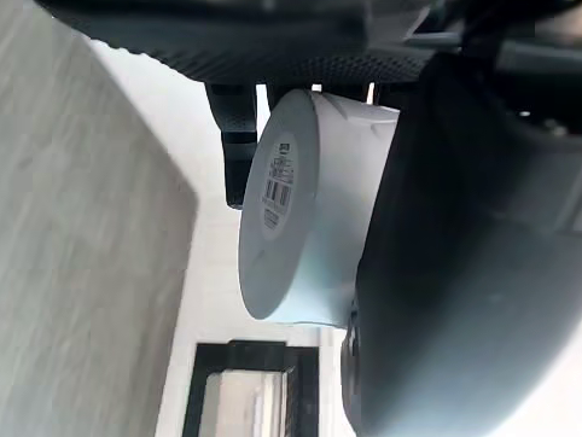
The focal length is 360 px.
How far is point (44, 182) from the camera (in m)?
1.127
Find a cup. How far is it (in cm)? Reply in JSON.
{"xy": [309, 221], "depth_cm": 7.5}
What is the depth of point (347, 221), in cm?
7.5
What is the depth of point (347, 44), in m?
0.056
